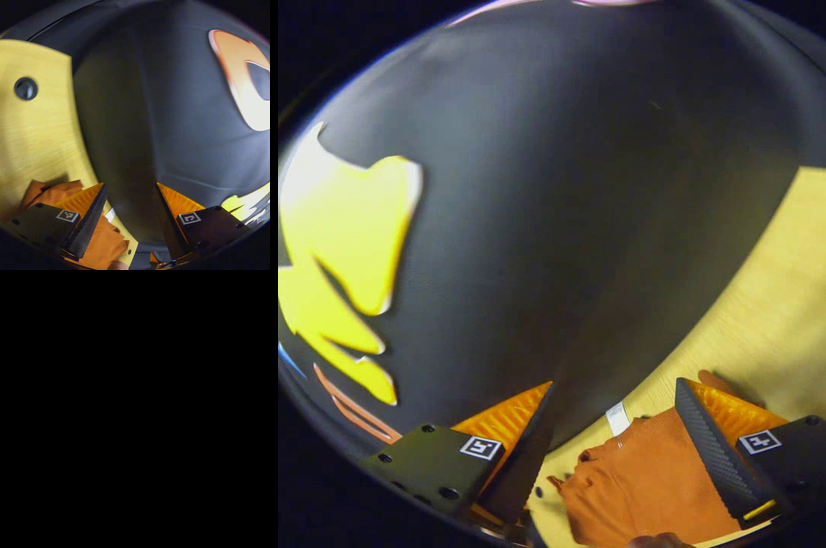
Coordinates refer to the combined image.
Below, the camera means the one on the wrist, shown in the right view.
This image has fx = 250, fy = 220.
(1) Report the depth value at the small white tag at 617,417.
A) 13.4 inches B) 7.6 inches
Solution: A
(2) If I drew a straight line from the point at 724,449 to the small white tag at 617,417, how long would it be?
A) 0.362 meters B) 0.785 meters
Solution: A
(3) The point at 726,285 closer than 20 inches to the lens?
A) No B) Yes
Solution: B
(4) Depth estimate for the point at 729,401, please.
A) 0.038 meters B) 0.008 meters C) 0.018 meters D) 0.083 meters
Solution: D
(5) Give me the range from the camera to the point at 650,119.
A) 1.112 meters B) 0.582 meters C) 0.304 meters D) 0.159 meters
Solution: D
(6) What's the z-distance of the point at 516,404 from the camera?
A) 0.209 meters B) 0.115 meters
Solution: B
